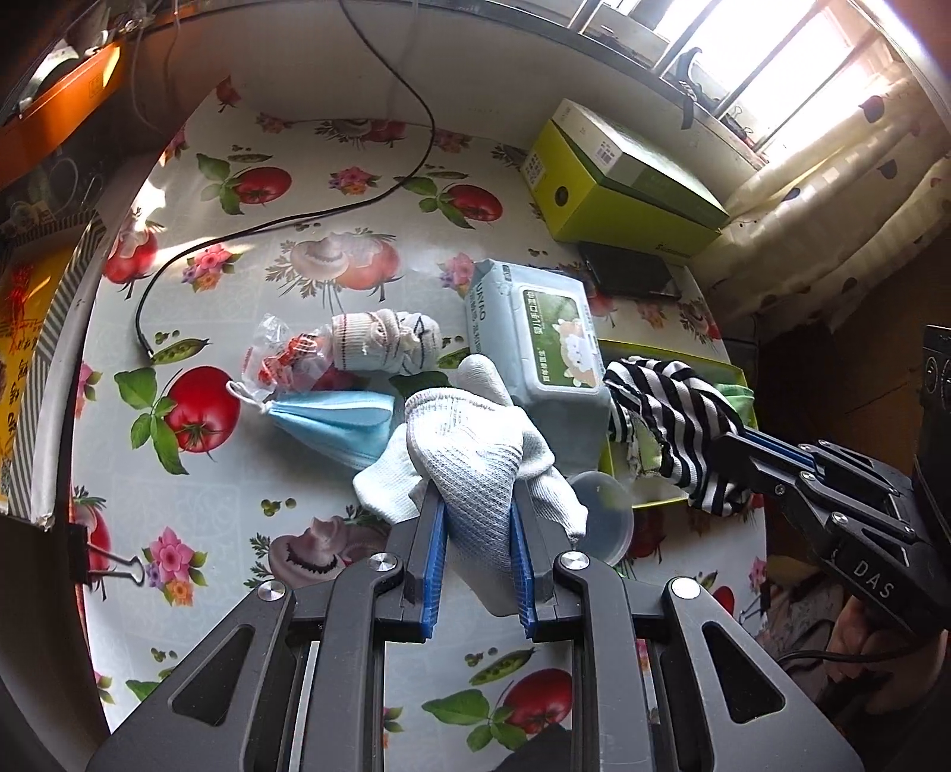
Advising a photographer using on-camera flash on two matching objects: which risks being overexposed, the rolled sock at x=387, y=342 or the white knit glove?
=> the white knit glove
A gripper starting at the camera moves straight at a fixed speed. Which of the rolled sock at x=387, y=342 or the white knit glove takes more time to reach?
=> the rolled sock
